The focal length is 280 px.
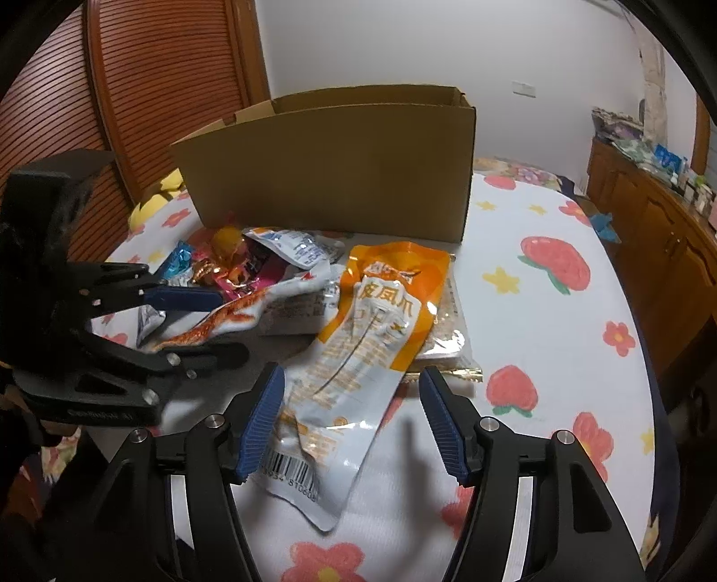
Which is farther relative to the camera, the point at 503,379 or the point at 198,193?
the point at 198,193

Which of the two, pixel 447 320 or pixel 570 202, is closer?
pixel 447 320

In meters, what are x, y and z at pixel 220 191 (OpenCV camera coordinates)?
(-0.141, -0.113, 0.259)

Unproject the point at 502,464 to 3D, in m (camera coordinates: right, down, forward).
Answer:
(0.040, 0.045, 0.055)

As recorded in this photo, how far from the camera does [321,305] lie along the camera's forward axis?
0.171m

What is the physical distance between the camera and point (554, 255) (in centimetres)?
20.7

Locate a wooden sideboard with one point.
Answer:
(650, 215)

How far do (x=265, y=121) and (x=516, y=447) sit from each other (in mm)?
255

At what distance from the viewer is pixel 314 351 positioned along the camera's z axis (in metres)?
0.145

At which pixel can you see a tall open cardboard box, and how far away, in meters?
(336, 179), 0.217 meters

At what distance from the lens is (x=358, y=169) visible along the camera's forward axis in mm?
204

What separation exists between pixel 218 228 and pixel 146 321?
0.153 meters

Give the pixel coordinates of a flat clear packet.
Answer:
(448, 331)

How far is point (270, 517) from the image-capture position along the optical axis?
0.336 feet

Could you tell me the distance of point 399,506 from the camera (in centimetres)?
10.4

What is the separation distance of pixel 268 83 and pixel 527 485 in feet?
8.403

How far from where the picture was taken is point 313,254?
22.7 centimetres

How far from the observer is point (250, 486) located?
11.5 centimetres

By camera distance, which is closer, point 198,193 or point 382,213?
point 382,213

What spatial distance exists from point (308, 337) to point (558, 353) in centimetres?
17.2
